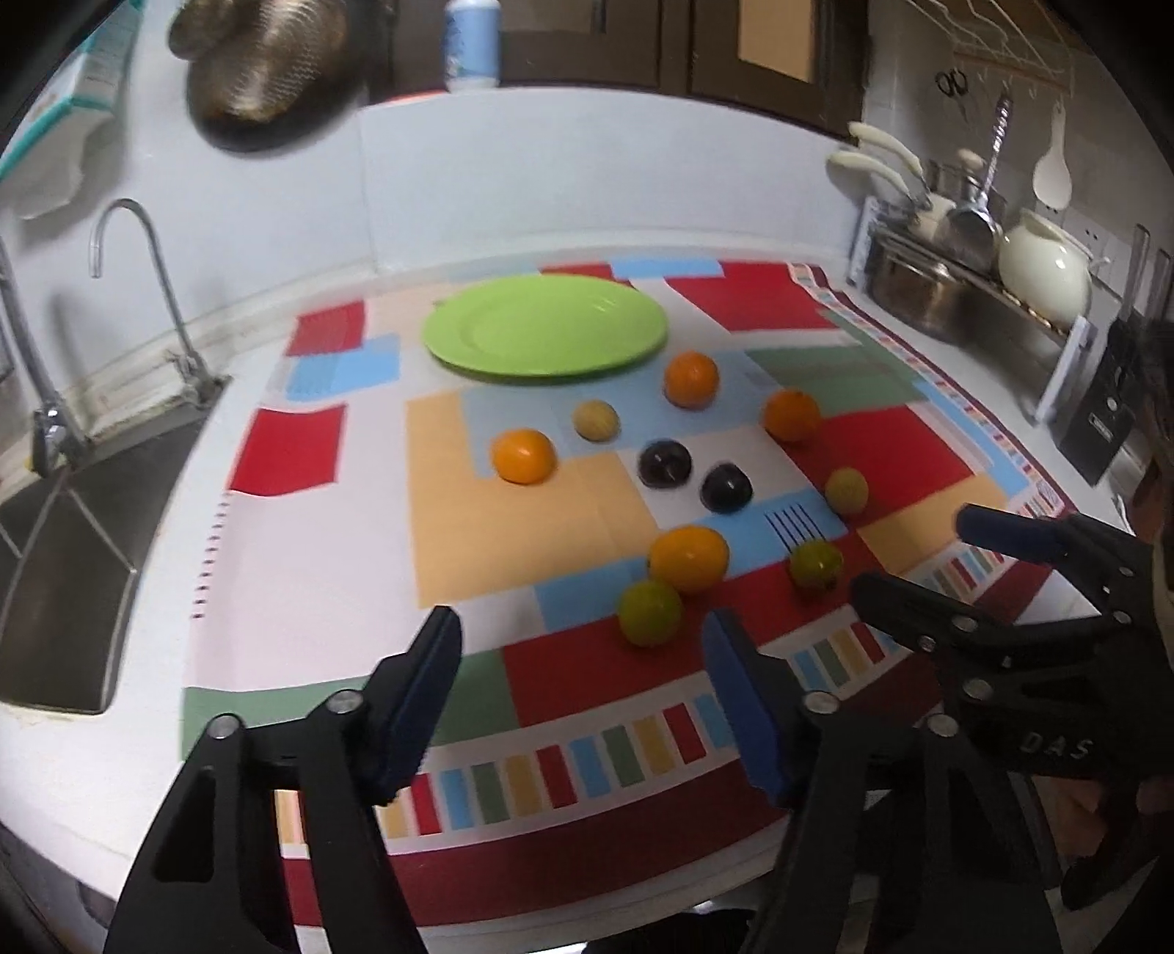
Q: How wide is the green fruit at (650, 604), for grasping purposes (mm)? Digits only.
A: 27
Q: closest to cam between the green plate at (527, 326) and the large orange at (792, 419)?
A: large orange
